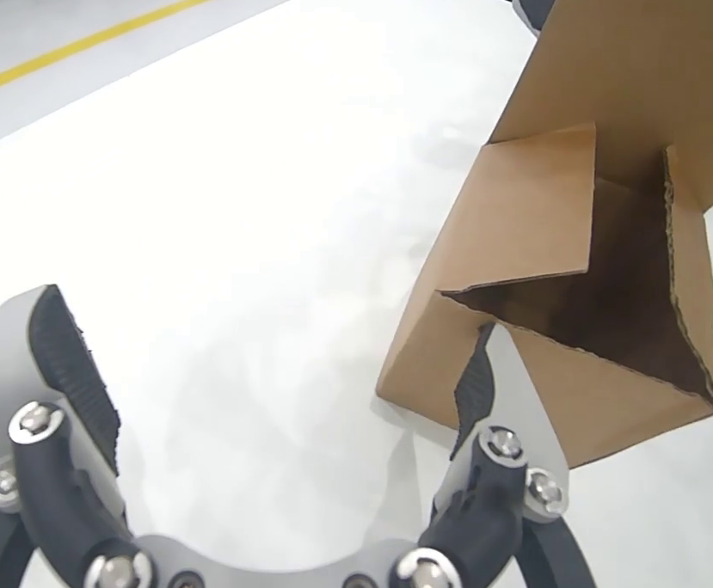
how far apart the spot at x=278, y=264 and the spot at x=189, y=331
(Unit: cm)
6.3 cm.
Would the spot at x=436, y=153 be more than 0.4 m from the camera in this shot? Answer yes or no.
No.
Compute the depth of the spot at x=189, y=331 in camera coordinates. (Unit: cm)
19.3 cm.
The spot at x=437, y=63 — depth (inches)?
15.5 in.
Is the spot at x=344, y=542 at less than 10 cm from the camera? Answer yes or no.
No.
